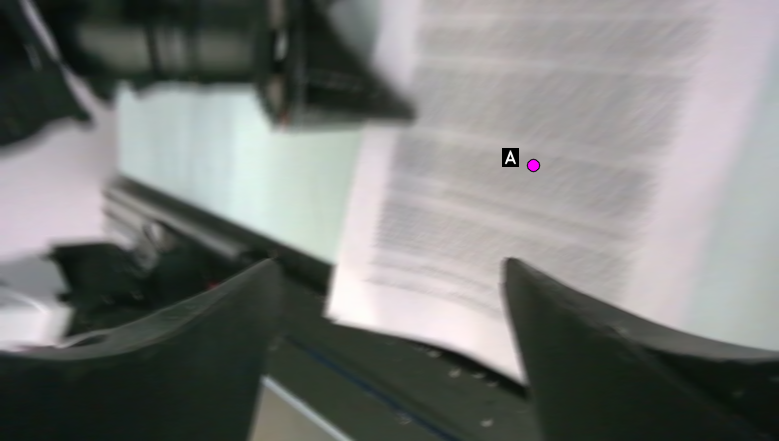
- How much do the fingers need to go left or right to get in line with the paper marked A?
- right: 3.4 inches
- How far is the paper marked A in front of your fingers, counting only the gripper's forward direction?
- 3.8 inches
